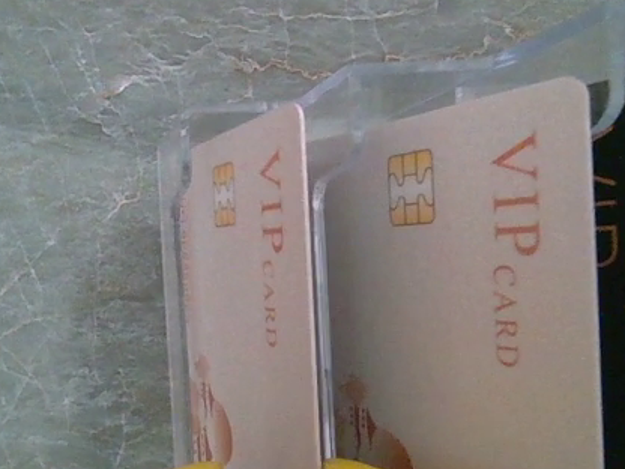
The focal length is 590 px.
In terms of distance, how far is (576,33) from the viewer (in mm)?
148

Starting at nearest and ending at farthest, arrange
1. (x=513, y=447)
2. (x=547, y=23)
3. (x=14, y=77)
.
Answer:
1. (x=513, y=447)
2. (x=14, y=77)
3. (x=547, y=23)

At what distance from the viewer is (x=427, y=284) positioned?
0.281 ft

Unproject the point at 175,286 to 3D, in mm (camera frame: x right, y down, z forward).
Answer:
(-31, 12, 131)

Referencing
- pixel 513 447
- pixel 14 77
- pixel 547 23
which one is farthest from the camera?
pixel 547 23

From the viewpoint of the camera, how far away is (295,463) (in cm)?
8.8

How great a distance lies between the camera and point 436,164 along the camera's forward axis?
8.5 centimetres

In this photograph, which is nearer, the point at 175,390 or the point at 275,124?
the point at 275,124

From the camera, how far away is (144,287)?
13.0 centimetres

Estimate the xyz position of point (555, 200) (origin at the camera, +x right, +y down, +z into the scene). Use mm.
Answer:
(28, -4, 70)

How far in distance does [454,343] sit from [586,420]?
2.0cm

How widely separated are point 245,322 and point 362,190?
1.17 inches

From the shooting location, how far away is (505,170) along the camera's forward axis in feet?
0.247

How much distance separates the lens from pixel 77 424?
0.126 metres

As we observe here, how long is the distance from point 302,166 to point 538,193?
0.102ft

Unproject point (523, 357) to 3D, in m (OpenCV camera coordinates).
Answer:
(0.026, 0.015, 0.073)

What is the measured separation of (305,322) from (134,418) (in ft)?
0.217

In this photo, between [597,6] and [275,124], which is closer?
[275,124]

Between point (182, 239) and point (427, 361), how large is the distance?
6.2cm

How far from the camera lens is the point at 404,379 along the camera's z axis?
0.294 ft

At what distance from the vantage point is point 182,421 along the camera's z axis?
13.0 centimetres

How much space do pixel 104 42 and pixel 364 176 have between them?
2.82 inches

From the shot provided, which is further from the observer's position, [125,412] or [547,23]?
[547,23]
